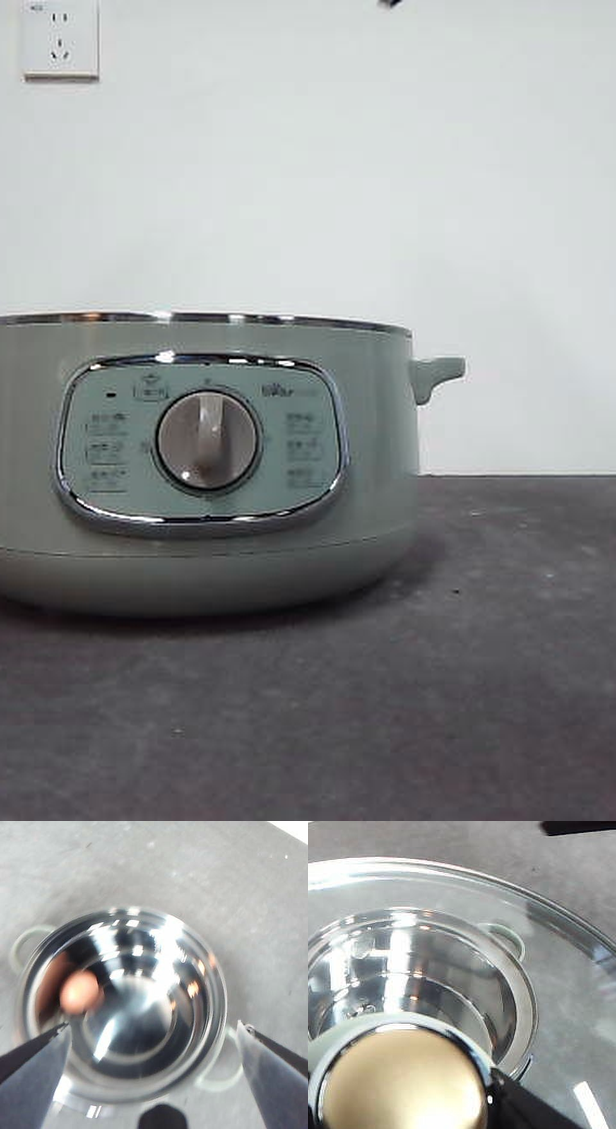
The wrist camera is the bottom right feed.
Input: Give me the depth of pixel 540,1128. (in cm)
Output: 9.7
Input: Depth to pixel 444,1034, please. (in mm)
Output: 114
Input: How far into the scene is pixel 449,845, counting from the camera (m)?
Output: 0.871
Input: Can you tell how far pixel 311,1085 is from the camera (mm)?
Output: 113
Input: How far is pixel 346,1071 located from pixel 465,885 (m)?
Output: 0.184
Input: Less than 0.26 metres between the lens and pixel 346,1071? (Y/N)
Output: Y.
